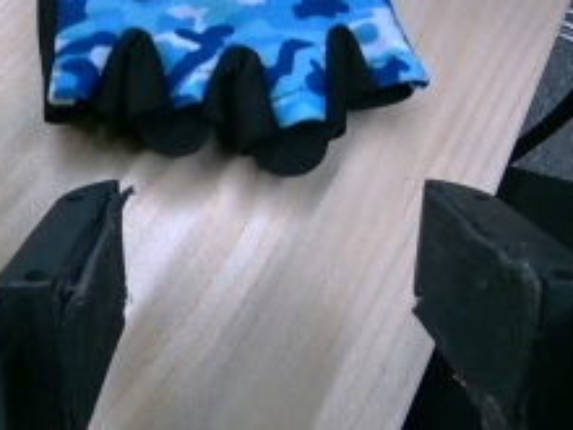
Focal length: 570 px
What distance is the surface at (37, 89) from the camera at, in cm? I'd estimate 14 cm.
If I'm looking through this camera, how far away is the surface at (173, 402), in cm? The depth is 12 cm.
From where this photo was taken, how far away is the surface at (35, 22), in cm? I'd estimate 15 cm.
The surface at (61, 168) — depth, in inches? Looks like 5 in.
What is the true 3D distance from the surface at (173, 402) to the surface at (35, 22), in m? Somewhere around 0.11 m.
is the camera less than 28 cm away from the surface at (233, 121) Yes.
